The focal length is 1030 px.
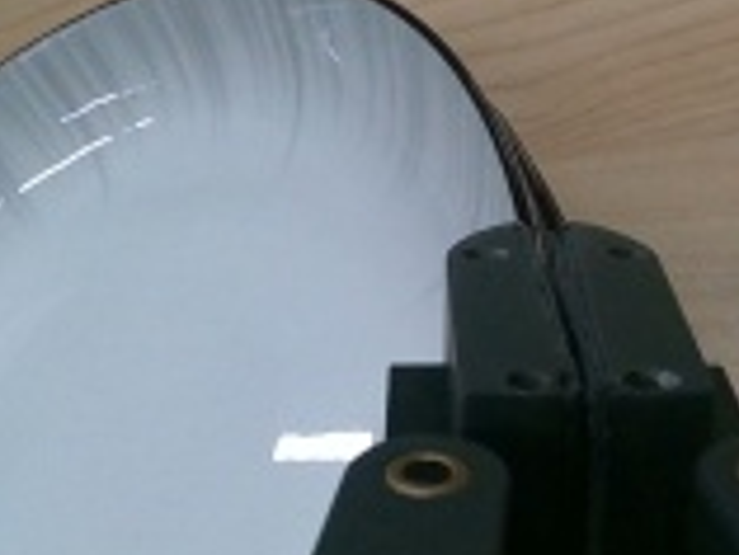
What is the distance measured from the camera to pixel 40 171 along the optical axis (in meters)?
0.206

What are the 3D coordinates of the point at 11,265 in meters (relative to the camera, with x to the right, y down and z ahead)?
(-0.070, -0.003, 0.210)

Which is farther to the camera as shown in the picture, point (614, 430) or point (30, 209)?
point (30, 209)

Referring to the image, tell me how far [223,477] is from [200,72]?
72 millimetres

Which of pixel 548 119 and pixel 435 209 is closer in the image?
pixel 435 209

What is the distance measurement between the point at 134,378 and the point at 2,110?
0.190ft

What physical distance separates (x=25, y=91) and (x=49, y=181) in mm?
18

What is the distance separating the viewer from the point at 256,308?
0.183 meters

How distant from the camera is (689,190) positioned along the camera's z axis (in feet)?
0.556

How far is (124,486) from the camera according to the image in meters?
0.186

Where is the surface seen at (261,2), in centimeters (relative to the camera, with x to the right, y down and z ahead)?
(-1.8, -4.7, 17.4)

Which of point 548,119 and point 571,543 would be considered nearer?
point 571,543

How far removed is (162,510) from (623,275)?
0.112 metres

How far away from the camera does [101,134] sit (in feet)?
0.662

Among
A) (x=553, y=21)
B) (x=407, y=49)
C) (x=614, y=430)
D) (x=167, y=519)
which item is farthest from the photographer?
(x=553, y=21)

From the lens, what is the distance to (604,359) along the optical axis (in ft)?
0.258

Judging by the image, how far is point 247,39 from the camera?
0.179 m

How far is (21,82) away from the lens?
19.9 centimetres

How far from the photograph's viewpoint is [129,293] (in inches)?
7.90

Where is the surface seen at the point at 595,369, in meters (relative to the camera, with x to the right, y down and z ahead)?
(0.018, 0.007, 0.079)

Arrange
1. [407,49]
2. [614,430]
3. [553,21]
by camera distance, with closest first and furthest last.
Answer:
[614,430]
[407,49]
[553,21]

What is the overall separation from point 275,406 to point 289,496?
0.016m
